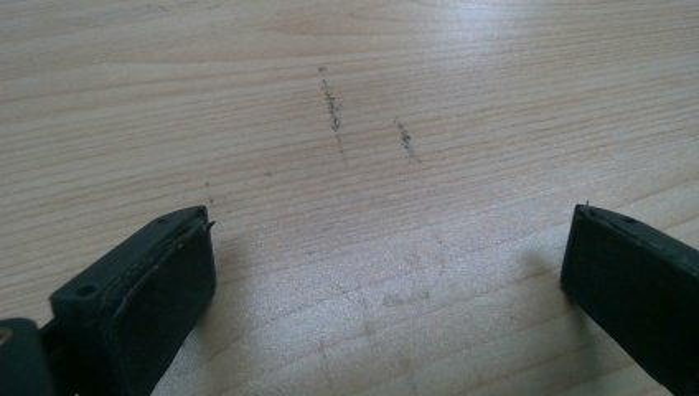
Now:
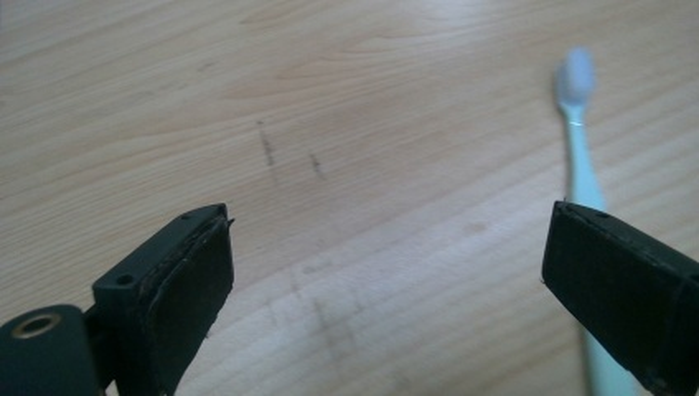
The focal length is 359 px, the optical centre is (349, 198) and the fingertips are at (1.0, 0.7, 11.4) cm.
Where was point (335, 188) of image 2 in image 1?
[435, 178]
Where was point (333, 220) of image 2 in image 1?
[433, 225]
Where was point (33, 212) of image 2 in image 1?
out of view
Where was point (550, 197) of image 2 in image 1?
out of view
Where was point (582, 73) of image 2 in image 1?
out of view
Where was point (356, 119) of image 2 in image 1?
[466, 86]
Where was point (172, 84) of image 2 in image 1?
[197, 2]
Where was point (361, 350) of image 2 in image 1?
out of view
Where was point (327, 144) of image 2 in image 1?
[422, 112]
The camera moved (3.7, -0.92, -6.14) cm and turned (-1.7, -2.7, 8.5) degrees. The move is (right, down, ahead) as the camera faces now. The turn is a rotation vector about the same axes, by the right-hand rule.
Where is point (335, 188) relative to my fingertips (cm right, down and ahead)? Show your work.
In image 1: (435, 178)
Lens distortion: small
With the camera's turn undone = (435, 178) rotated by (1.7, 2.7, -8.5) degrees = (449, 153)
Disparity in x = 449 − 335 = 114 px
Pixels from centre = 449 − 349 = 100 px
Depth = (focal length × move right − pixels from centre × move ahead) ÷ disparity = (359 × 3.7 − 100 × (-6.14)) ÷ 114 = (1328.3 − (-614)) ÷ 114 = 1942.3 ÷ 114 = 17.0 cm
Right of the camera = (x − centre x) × depth ÷ focal length = (335 − 349) × 17.0 ÷ 359 = -0.7 cm
Down from the camera = (y − centre y) × depth ÷ focal length = (188 − 198) × 17.0 ÷ 359 = -0.5 cm
Offset = (right, down, depth) − fingertips = (-0.7, -0.5, 17.0) − (1.0, 0.7, 11.4) = (-1.7, -1.2, 5.6) cm
If I closed now, would that point be between the fingertips? no
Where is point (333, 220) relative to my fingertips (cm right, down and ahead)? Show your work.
In image 1: (433, 225)
Lens distortion: small
With the camera's turn undone = (433, 225) rotated by (1.7, 2.7, -8.5) degrees = (453, 201)
Disparity in x = 453 − 333 = 120 px
Pixels from centre = 453 − 349 = 104 px
Depth = (focal length × move right − pixels from centre × move ahead) ÷ disparity = (359 × 3.7 − 104 × (-6.14)) ÷ 120 = (1328.3 − (-638.56)) ÷ 120 = 1966.86 ÷ 120 = 16.4 cm
Right of the camera = (x − centre x) × depth ÷ focal length = (333 − 349) × 16.4 ÷ 359 = -0.7 cm
Down from the camera = (y − centre y) × depth ÷ focal length = (220 − 198) × 16.4 ÷ 359 = 1.0 cm
Offset = (right, down, depth) − fingertips = (-0.7, 1.0, 16.4) − (1.0, 0.7, 11.4) = (-1.7, 0.3, 5.0) cm
If I closed now, would that point be between the fingertips? no
